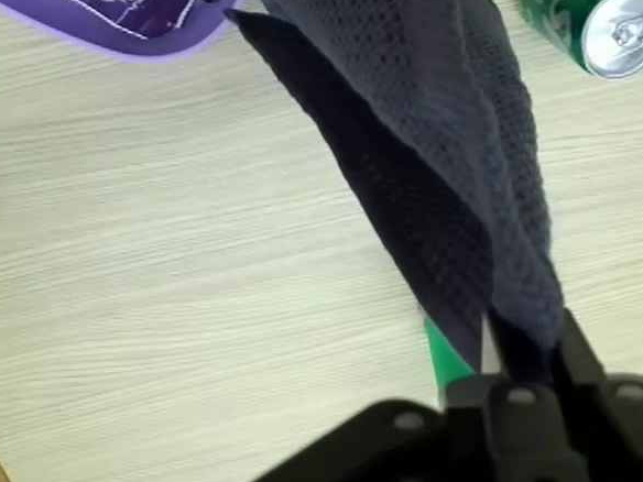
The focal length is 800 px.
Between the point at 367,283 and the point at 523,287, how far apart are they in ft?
1.648

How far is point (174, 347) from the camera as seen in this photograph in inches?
26.01

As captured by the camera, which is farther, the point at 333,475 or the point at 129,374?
the point at 129,374

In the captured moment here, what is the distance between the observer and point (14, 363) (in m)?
0.648

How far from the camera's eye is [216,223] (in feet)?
1.986

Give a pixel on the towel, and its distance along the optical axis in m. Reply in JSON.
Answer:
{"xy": [389, 20], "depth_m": 0.171}

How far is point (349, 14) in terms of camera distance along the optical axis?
174 mm

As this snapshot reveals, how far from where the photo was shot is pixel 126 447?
28.01 inches

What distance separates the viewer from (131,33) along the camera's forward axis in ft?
1.639

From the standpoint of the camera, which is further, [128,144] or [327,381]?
[327,381]

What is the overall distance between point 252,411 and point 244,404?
0.010 metres

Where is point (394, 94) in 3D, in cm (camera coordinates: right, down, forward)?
(1.6, -3.2, 17.6)

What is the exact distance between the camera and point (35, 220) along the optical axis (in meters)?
0.585

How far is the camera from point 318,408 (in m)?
0.718

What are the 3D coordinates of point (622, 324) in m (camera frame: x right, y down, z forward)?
(0.278, 0.077, 0.719)

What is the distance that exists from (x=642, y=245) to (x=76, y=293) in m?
0.465

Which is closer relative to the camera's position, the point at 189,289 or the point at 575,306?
the point at 189,289

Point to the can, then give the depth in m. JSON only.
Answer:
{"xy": [587, 11], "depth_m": 0.448}

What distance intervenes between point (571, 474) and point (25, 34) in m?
0.497
